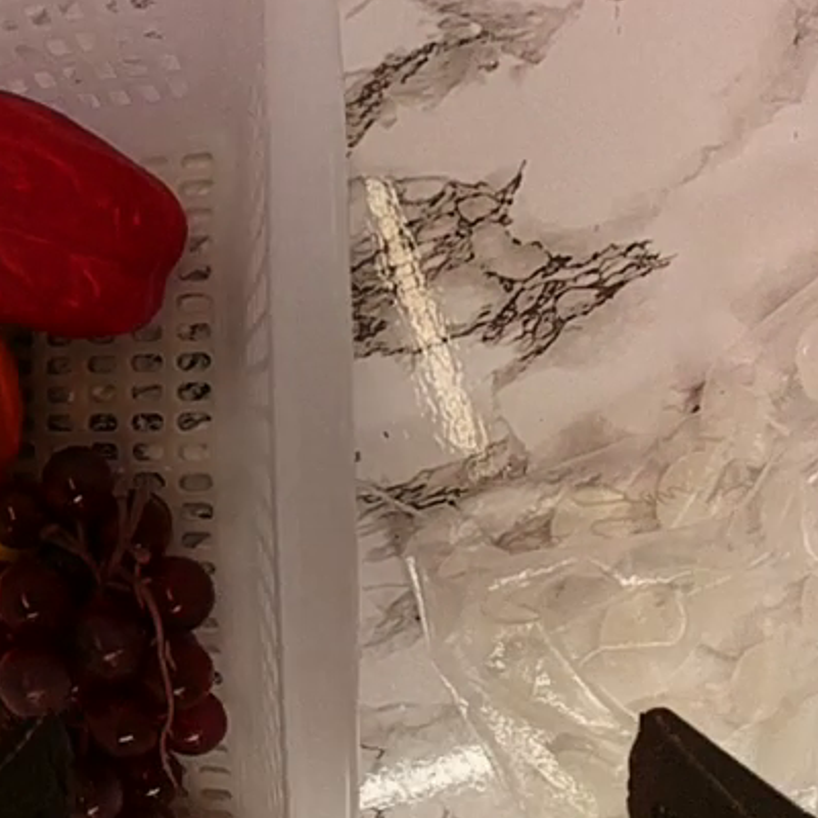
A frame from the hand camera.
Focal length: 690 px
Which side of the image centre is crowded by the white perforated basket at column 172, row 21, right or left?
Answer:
left
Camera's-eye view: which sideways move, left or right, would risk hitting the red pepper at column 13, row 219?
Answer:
left
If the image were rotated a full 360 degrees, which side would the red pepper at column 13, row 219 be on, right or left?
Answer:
left
